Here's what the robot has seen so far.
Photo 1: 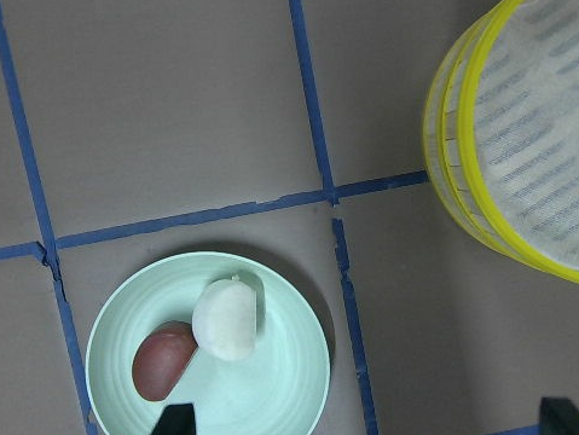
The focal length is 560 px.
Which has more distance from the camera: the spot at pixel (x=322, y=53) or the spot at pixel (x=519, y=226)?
the spot at pixel (x=322, y=53)
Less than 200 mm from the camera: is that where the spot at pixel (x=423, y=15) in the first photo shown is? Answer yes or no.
no
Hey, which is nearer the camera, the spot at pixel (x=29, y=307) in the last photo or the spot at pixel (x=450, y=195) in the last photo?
the spot at pixel (x=450, y=195) in the last photo
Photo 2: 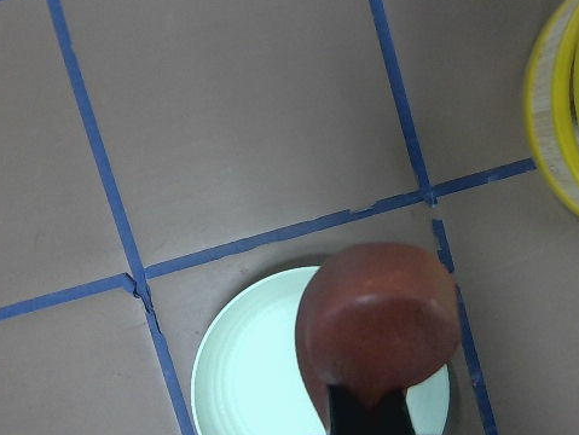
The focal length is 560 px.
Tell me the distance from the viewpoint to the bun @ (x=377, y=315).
152 mm
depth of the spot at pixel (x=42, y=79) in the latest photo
451 mm
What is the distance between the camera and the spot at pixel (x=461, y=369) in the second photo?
453 mm
